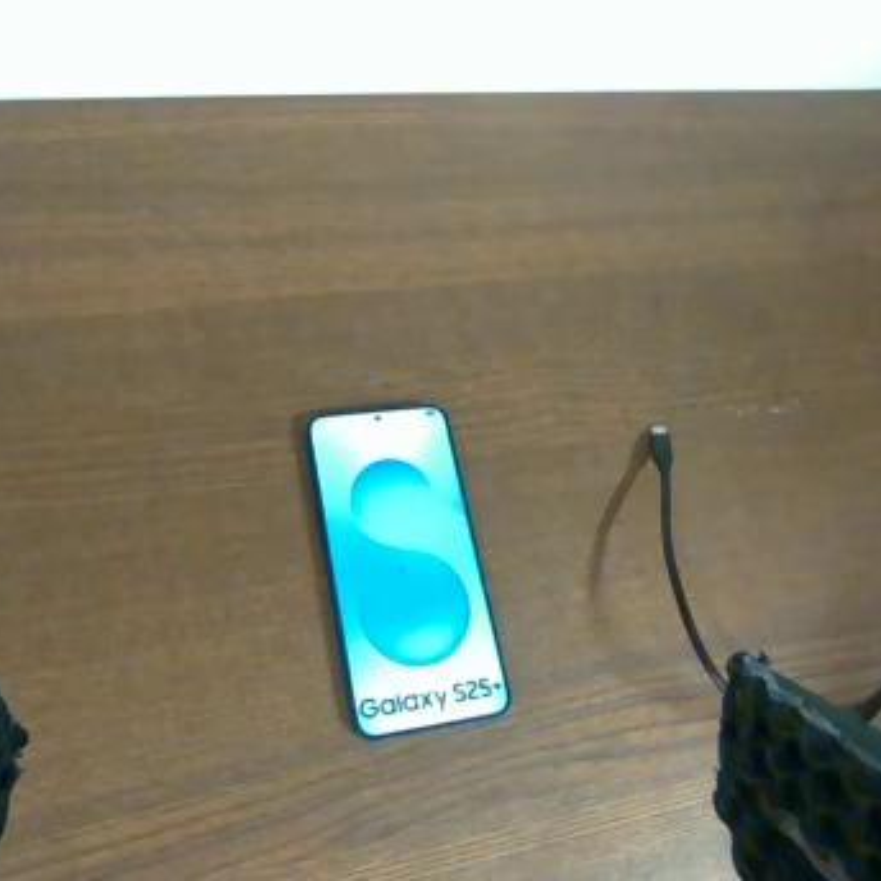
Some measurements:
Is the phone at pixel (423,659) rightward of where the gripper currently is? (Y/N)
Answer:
Y
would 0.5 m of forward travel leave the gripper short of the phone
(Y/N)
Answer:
N
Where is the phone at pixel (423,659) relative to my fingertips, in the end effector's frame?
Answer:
right by 0.025 m, then down by 0.198 m, then forward by 0.229 m
